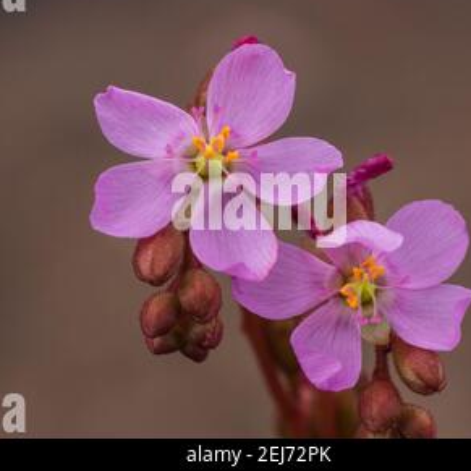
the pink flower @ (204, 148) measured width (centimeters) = 2
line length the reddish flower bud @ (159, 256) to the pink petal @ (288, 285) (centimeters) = 1
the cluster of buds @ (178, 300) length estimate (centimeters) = 1
